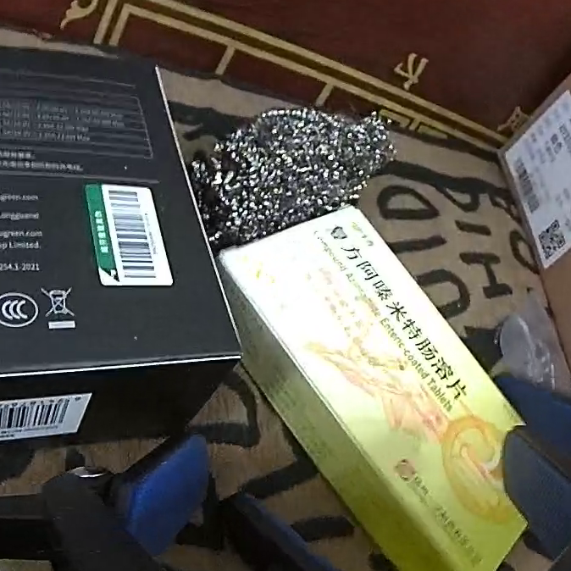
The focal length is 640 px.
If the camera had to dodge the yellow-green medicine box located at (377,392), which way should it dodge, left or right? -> Left.
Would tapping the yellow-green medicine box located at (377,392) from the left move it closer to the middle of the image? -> No.
